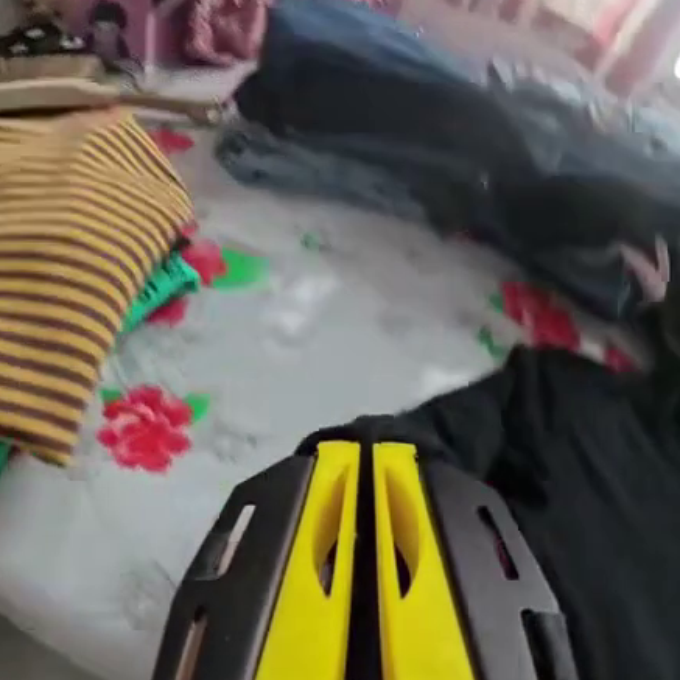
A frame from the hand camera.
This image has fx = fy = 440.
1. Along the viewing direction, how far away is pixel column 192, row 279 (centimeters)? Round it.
53 cm
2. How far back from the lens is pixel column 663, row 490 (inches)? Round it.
20 in
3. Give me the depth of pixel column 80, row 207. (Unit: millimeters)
357 mm
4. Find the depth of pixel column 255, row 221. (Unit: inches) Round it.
27 in
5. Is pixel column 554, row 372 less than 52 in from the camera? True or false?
true
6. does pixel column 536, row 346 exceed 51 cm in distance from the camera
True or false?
true
